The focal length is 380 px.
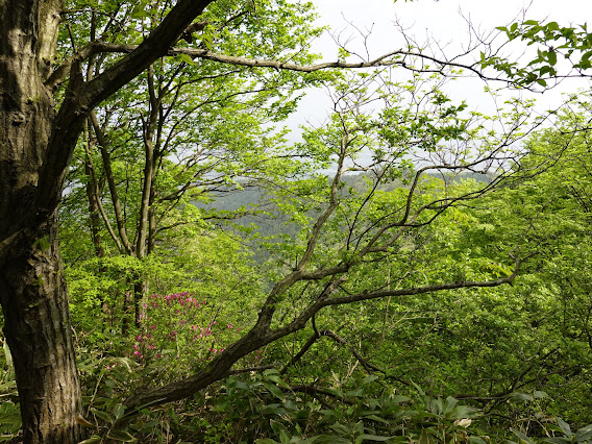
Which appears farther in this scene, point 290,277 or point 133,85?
point 133,85

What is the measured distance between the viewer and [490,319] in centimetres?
455

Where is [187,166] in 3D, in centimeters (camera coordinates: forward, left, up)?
(923, 263, 135)

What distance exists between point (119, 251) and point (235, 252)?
2.56 m

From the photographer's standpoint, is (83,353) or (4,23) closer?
(4,23)

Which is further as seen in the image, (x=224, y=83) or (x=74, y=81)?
(x=224, y=83)

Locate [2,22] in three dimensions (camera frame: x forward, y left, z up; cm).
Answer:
(169, 129, 88)

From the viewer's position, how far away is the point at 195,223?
27.1ft

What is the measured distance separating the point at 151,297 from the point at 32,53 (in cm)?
444

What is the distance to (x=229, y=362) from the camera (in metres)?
2.08

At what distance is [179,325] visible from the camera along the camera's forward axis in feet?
15.9

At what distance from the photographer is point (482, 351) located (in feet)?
13.4

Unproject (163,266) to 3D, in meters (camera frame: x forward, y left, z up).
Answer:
(6.17, 2.15, -0.72)

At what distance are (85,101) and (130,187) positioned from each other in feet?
24.3

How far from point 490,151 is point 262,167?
6645 millimetres

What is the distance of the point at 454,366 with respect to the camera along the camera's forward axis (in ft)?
11.9

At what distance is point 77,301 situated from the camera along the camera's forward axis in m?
5.72

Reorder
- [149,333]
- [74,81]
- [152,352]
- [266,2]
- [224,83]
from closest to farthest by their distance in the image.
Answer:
1. [74,81]
2. [152,352]
3. [149,333]
4. [266,2]
5. [224,83]

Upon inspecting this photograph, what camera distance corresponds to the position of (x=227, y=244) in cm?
904

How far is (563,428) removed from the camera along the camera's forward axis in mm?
1628

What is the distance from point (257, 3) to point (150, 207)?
4454mm

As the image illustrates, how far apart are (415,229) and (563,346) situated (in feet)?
6.13

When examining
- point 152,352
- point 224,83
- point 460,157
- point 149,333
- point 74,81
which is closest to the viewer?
point 74,81
